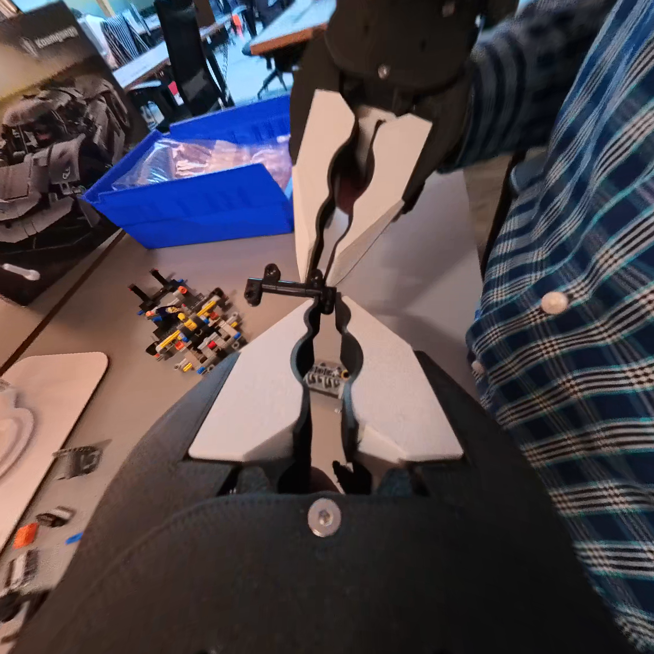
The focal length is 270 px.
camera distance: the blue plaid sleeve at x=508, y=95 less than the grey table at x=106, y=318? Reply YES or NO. YES
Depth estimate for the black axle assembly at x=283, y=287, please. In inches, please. 5.7 in
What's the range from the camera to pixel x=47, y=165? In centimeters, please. 42.7 cm
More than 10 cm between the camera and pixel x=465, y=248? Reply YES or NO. YES
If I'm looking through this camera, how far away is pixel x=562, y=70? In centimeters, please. 19.4 cm
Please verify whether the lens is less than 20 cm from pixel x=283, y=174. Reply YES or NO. NO
